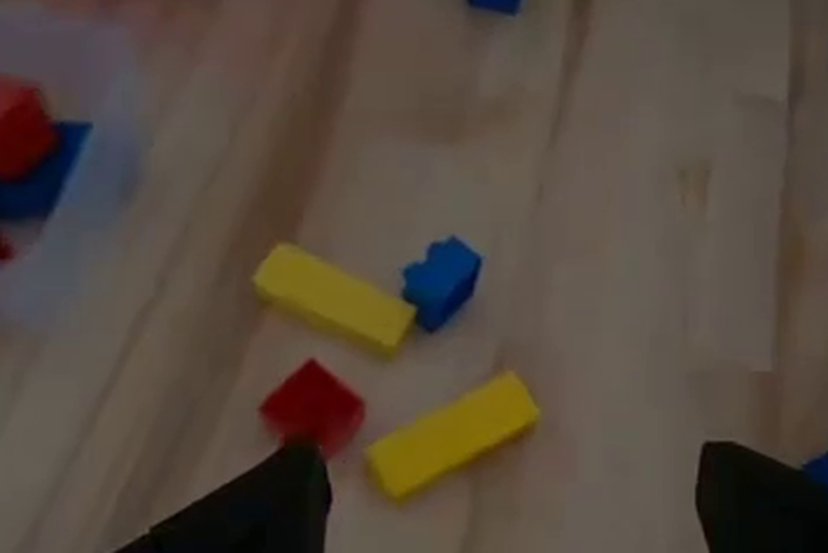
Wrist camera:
In a left-right flipped copy of this image, is the gripper to the left or right of the small red cube at pixel 316,404?
Left.
If the image were wrongly displayed as its mirror image, which way would one look from the small red cube at pixel 316,404 to find the small blue block at pixel 441,276, left or right?
Left.
